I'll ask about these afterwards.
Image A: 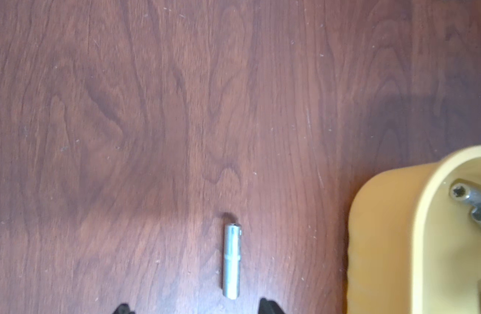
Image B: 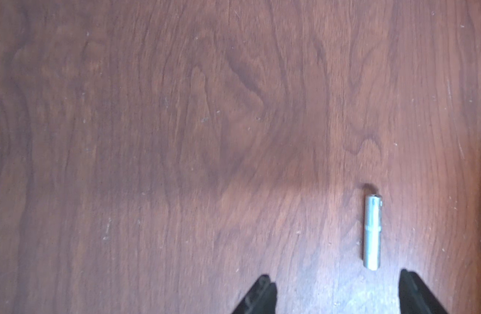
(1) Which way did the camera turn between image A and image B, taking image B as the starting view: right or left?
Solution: right
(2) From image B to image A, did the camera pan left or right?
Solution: right
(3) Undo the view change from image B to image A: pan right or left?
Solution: left
